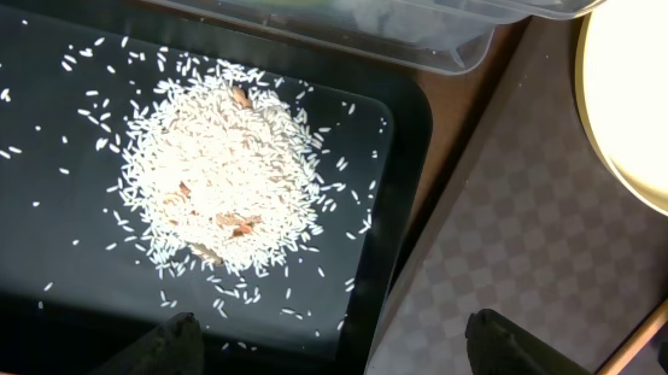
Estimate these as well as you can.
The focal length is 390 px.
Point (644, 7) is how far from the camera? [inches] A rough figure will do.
9 in
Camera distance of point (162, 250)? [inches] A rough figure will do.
9 in
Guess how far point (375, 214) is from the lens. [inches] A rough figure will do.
9 in
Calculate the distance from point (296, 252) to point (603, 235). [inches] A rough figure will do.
7 in
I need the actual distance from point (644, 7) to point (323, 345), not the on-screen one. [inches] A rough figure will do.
11 in
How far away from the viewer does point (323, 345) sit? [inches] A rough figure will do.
9 in
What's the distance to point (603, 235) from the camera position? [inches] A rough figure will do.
9 in
